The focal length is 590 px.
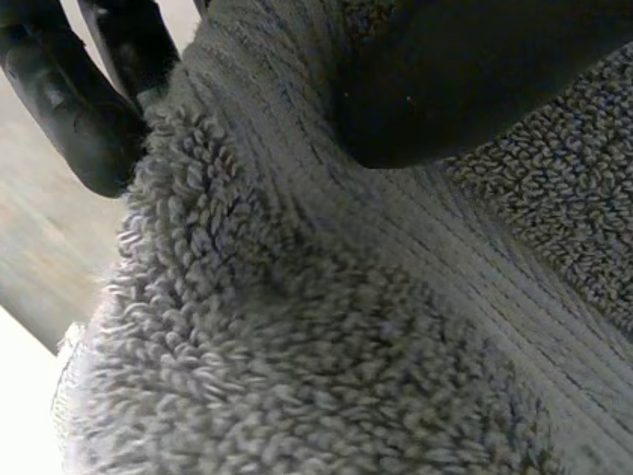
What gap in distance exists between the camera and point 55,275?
621mm

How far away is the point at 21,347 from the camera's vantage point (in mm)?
617

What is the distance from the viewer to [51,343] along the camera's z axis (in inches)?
25.44

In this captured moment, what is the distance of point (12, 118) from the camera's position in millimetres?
583
